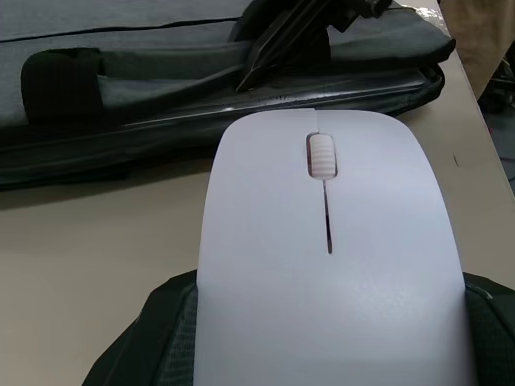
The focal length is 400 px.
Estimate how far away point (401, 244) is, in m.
0.09
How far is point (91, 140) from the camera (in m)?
0.21
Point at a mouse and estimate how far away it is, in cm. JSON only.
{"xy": [335, 365], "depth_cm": 7.4}
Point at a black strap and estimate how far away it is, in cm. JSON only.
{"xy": [59, 79], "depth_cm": 19.8}
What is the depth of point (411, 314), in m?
0.08
